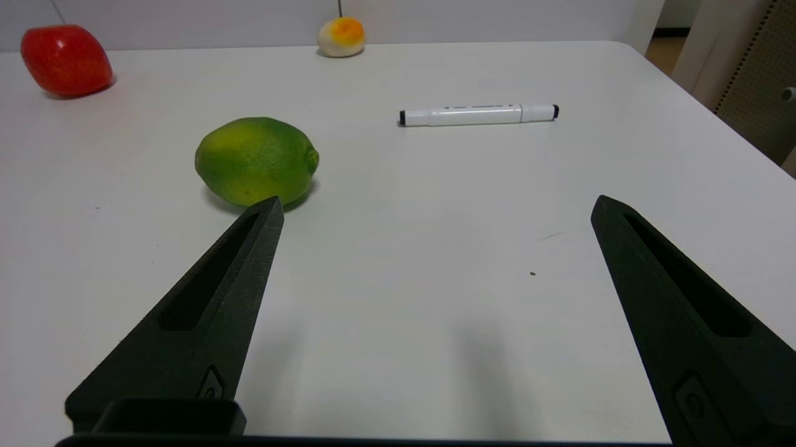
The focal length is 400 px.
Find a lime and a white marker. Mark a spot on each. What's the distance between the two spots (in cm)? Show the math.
Lime: pixel (256, 161), depth: about 26.8 cm
White marker: pixel (477, 115), depth: about 38.7 cm
Gap in the image plane: about 18.2 cm
Depth gap = 38.7 - 26.8 = 11.9 cm
Straight-line distance = sqrt(gap in the image plane^2 + depth gap^2) = sqrt(18.2^2 + 11.9^2) = 21.7 cm
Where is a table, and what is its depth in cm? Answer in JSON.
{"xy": [398, 261], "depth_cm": 26.0}
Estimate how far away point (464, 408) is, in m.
0.188
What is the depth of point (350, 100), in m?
0.444
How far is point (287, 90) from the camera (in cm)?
46.9
